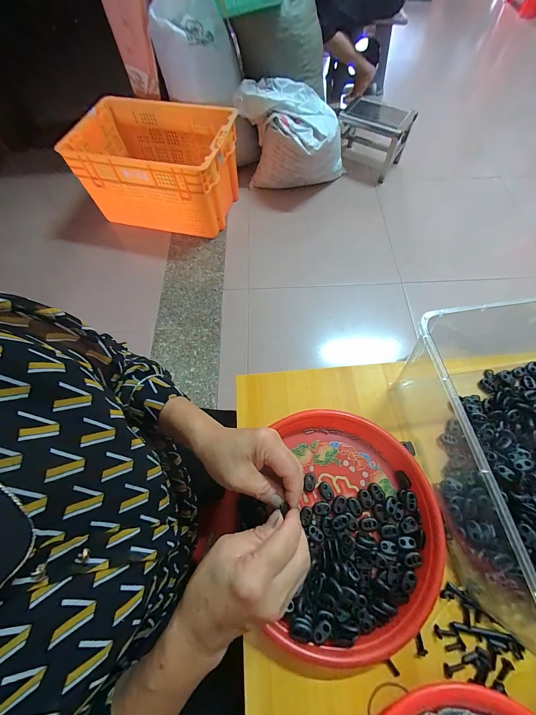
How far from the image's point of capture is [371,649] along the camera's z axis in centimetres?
26.7

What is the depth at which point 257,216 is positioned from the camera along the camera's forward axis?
1.37 meters

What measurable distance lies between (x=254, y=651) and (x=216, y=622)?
13.4 cm

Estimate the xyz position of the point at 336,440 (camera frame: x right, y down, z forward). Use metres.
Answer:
(0.092, 0.110, 0.368)

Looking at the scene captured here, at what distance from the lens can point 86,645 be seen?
192 mm

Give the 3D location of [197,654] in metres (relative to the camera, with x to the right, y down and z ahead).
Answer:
(-0.053, 0.225, 0.214)

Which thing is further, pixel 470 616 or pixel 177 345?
pixel 177 345

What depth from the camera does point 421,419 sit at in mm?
377

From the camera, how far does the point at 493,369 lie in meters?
0.40

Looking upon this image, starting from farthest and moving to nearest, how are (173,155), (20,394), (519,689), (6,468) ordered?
(173,155) > (519,689) > (20,394) > (6,468)

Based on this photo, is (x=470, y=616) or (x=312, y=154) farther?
(x=312, y=154)

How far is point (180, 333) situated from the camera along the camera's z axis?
1058 mm

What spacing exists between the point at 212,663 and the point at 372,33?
2.67 meters

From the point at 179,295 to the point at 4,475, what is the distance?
1.03 m

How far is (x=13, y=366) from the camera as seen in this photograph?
0.645 feet

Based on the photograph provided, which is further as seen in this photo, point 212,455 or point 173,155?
point 173,155

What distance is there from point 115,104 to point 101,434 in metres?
1.66

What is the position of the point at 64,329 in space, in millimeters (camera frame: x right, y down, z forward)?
(-188, -25, 260)

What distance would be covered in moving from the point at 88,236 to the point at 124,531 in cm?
178.4

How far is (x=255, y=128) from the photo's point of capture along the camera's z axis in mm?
1253

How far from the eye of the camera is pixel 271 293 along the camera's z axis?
1111 millimetres

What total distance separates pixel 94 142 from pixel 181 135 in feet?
1.19

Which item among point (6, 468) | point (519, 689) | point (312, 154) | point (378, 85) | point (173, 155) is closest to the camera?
point (6, 468)
